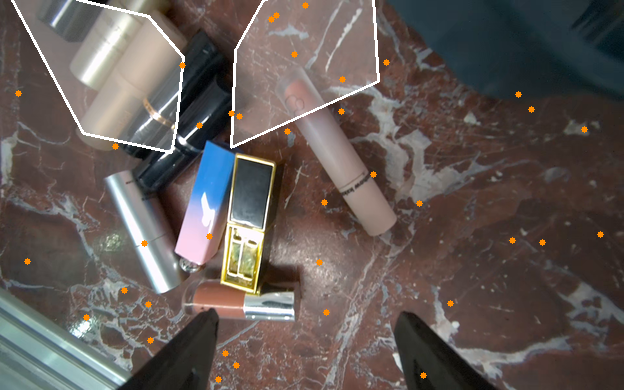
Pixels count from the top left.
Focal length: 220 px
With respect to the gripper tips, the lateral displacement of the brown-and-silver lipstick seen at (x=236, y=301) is 4 cm left.
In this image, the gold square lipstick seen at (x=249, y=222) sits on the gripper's left.
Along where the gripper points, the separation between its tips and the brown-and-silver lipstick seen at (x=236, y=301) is 3 cm.
